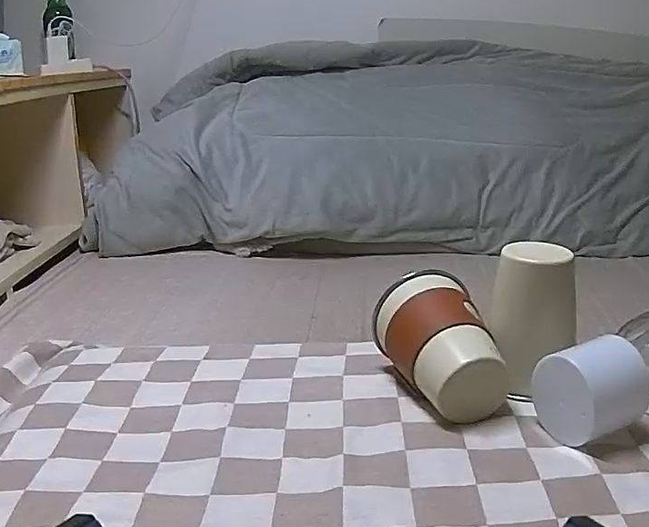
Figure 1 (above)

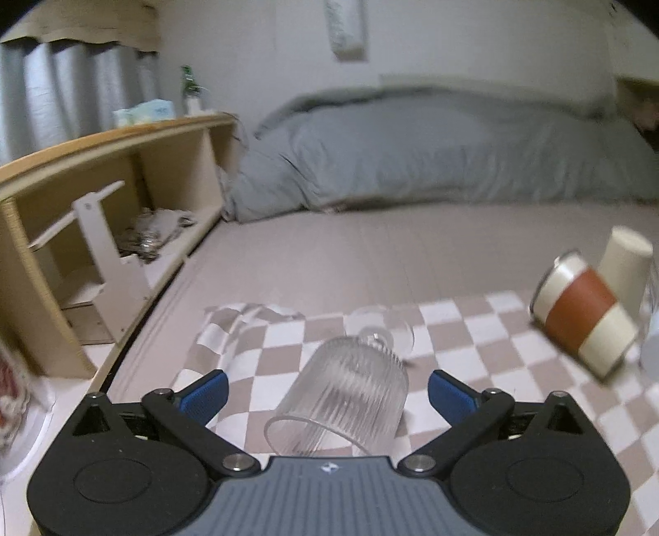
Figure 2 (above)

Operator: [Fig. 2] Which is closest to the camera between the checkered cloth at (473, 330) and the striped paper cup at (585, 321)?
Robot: The striped paper cup
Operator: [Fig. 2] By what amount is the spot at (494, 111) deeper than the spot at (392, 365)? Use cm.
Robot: 65.5 centimetres
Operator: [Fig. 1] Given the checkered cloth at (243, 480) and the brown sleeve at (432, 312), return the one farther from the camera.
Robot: The brown sleeve
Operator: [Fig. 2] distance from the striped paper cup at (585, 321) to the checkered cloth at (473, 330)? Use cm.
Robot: 11.2 centimetres
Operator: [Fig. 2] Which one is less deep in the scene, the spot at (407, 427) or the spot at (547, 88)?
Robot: The spot at (407, 427)
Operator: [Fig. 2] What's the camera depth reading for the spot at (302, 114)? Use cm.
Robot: 85.1 centimetres
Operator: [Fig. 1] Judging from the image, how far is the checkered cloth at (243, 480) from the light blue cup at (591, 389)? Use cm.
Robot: 22.1 centimetres
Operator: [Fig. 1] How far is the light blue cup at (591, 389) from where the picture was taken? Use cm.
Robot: 39.1 centimetres
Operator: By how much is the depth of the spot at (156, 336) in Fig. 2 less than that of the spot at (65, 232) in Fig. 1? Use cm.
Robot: 73.5 centimetres
